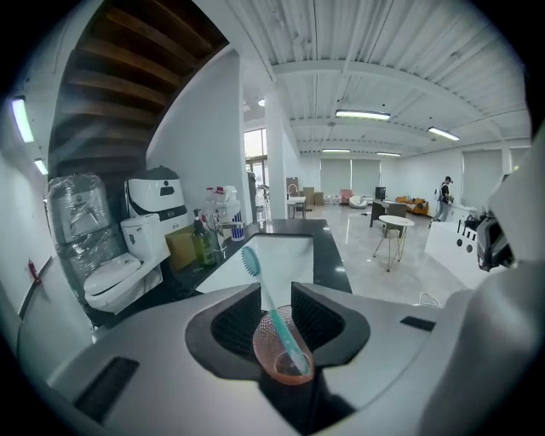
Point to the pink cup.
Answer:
[283, 353]

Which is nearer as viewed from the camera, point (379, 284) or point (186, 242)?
point (186, 242)

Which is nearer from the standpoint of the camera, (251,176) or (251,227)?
(251,227)

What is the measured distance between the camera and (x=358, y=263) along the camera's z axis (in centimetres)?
165.2

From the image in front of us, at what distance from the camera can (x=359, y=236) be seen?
2.50m

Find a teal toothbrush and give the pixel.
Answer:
[273, 312]

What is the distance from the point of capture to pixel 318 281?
29.8cm

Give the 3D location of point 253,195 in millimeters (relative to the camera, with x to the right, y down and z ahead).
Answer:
(-305, -358, 1899)

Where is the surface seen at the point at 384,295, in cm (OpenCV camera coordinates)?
(120.8, 83.9, 101.6)

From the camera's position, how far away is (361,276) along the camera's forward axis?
1393 millimetres

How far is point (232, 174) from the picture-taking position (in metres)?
1.12

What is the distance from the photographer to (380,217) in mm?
1476

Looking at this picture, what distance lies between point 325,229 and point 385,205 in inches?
105.11

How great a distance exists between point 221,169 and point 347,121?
3.24 m

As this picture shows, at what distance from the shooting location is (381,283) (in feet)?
3.88

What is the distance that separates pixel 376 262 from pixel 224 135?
253.7 cm

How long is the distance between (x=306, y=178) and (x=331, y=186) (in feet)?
3.39

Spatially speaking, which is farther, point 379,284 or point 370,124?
point 370,124

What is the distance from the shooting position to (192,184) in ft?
4.04
